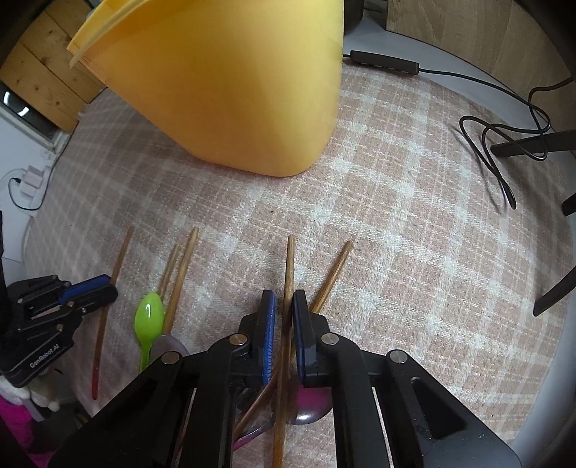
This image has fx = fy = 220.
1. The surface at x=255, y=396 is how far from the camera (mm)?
approximately 114mm
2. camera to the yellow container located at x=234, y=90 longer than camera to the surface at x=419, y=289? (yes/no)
no
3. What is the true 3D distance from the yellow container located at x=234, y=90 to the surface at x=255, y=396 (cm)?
approximately 16.2cm
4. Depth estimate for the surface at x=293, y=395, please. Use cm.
approximately 9.8cm
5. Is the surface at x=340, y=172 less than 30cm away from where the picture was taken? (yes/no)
yes
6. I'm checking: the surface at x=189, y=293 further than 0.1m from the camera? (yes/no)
yes
